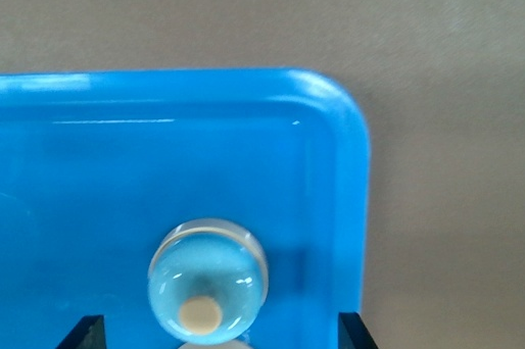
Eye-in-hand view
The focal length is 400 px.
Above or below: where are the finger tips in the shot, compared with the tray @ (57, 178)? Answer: below
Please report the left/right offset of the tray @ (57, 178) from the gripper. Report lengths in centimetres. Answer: left: 9.1 centimetres
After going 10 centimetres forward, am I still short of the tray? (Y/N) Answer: N
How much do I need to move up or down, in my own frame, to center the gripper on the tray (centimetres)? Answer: up: 5.3 centimetres
